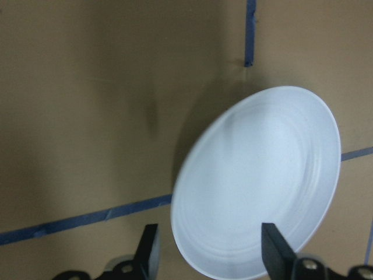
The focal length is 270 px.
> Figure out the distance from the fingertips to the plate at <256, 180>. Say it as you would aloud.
fourteen centimetres
